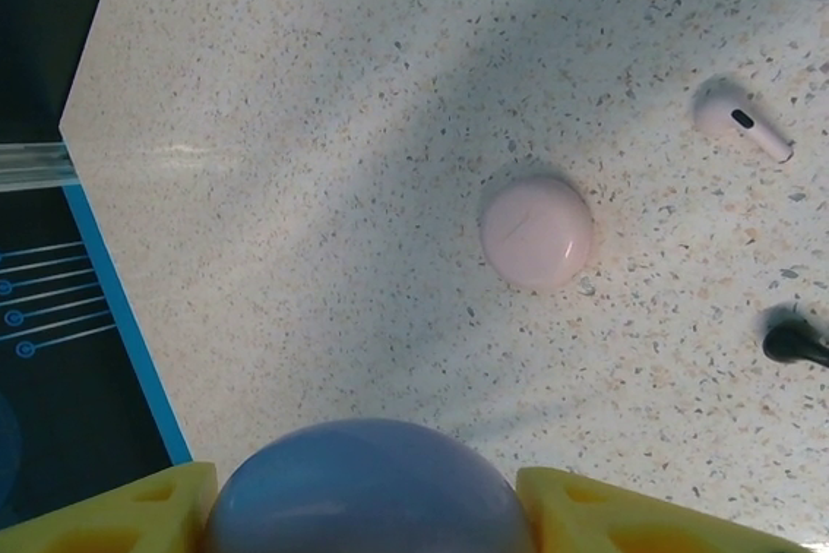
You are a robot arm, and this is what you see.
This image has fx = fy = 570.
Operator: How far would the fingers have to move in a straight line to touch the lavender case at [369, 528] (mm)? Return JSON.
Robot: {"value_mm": 20}
